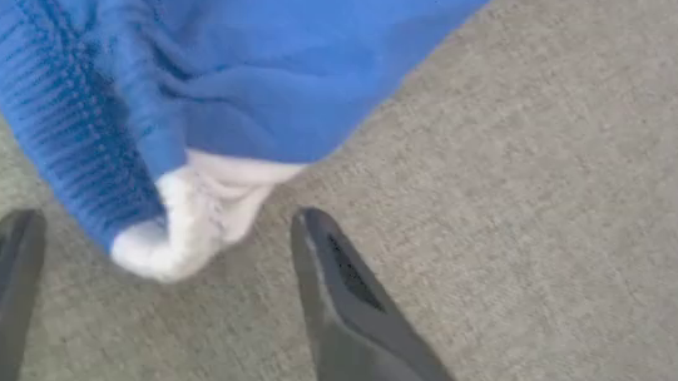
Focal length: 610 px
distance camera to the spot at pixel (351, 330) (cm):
8.3
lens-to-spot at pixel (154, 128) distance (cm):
8.6
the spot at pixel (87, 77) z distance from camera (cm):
9.3
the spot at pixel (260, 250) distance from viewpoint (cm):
11.4
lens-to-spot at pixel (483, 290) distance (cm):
13.5
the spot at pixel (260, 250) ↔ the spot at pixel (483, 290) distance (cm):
4.9
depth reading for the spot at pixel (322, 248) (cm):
9.8
